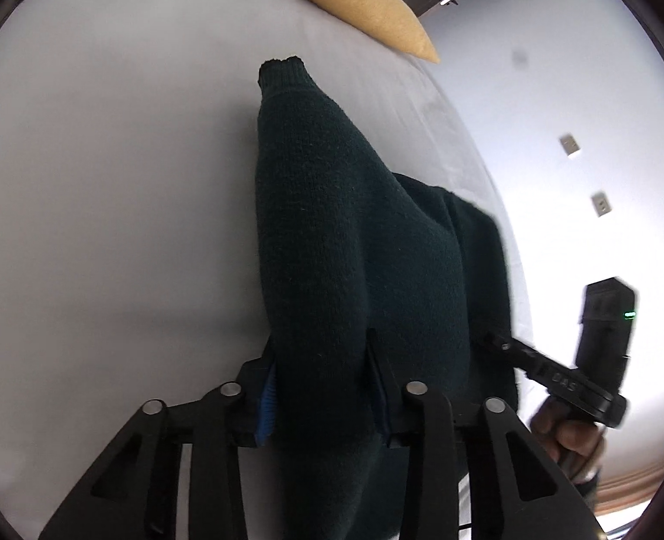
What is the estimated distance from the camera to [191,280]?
0.116 meters

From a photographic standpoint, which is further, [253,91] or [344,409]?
[253,91]

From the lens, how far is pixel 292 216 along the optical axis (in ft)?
0.354

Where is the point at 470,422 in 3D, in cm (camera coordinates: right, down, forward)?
(4.3, 4.6, 6.4)

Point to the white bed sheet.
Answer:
(113, 184)

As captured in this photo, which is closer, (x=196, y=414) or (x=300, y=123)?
(x=196, y=414)

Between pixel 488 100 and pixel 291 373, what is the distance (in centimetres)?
201.8

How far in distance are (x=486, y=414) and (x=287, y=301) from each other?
3.26 inches

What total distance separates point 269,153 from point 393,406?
4.58 inches

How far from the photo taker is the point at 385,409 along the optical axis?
74 millimetres

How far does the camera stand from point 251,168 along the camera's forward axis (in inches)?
6.08

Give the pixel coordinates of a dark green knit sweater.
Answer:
[340,232]

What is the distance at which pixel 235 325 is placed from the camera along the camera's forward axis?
0.123 m

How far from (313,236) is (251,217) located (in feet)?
0.187

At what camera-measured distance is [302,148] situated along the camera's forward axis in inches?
4.49

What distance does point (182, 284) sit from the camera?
0.371 feet

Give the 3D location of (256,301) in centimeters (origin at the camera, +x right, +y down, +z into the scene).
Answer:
(-3.9, 1.6, 13.4)

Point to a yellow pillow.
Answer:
(374,20)

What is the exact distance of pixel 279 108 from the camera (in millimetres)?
118

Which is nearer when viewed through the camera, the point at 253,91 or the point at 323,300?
the point at 323,300
